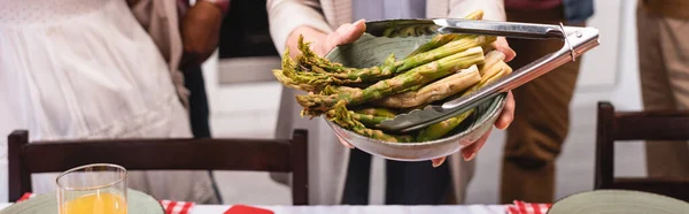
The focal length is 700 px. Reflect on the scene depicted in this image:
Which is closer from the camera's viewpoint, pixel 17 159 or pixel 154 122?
pixel 17 159

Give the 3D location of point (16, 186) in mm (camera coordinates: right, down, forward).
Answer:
(-624, 152, 1334)

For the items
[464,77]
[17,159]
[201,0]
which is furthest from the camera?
[201,0]

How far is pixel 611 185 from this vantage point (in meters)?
1.38

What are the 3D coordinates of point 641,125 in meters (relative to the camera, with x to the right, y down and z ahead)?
(0.59, 0.04, 1.40)

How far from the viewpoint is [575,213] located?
1.04 m

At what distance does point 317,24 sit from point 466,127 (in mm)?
777

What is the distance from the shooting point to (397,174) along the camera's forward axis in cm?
200

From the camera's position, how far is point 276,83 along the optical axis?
6.17 ft

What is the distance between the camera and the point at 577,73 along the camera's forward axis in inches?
74.0

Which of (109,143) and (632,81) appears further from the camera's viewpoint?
(632,81)

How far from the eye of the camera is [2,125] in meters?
1.75

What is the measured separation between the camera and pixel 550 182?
2037 mm

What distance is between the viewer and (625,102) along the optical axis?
1957 mm

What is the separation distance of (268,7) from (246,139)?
48cm

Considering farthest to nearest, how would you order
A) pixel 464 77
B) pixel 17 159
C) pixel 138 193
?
pixel 17 159 → pixel 138 193 → pixel 464 77

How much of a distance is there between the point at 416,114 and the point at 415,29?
0.60 ft

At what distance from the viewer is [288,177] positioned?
6.53ft

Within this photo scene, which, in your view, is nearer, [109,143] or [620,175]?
[109,143]

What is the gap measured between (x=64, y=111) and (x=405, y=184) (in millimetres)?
940

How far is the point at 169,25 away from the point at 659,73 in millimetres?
1321

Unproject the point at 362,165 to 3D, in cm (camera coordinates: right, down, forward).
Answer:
(5, 16, 197)

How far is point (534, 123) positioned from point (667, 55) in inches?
15.5
